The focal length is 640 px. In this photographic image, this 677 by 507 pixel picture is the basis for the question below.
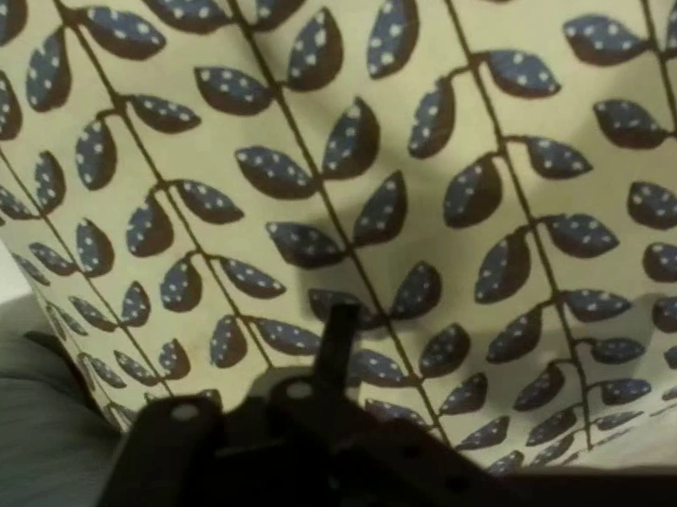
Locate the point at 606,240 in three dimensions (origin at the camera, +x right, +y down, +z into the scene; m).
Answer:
(0.069, -0.003, 0.157)

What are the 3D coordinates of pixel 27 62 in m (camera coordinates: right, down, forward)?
(-0.076, -0.047, 0.168)

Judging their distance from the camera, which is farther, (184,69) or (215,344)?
(215,344)

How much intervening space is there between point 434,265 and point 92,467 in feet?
0.524

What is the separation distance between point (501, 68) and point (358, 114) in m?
0.035

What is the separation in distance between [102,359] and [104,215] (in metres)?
0.061

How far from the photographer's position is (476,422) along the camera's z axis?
0.185 metres

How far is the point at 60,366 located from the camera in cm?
30.6

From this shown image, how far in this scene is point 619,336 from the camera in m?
0.170

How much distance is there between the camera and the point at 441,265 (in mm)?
162

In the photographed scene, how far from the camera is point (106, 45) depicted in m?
0.157

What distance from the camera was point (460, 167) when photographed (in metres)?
0.152

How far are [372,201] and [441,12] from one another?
0.152 ft

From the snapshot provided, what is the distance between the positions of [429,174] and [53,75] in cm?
9.6

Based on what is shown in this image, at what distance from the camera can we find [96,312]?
8.19 inches

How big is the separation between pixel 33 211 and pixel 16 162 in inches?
0.60

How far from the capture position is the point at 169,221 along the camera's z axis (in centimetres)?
17.7

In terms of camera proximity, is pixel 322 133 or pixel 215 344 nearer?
pixel 322 133

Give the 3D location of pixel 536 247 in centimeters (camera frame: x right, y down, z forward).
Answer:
(5.1, -0.1, 15.9)

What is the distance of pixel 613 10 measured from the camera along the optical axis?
137 mm
